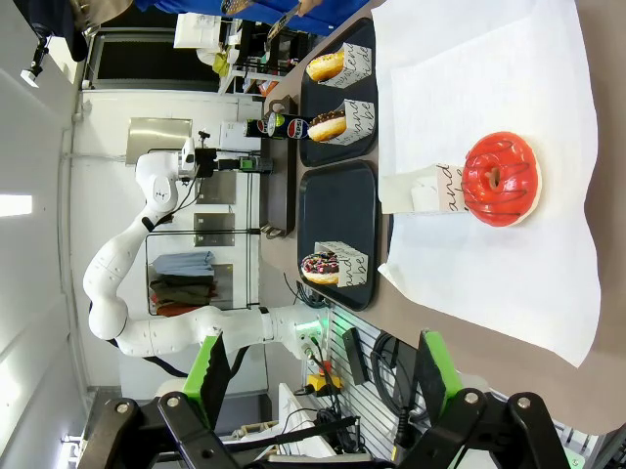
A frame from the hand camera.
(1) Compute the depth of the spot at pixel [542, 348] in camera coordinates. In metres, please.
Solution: 0.29 metres.
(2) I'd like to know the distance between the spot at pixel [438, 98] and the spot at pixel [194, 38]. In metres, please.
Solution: 2.45 metres.
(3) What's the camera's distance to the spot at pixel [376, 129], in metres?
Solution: 0.55 metres.
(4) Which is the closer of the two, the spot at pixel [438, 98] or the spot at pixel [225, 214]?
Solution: The spot at pixel [438, 98].
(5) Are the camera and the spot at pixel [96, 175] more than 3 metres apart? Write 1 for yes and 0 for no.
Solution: 1
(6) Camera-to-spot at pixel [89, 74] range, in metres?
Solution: 3.43 metres.
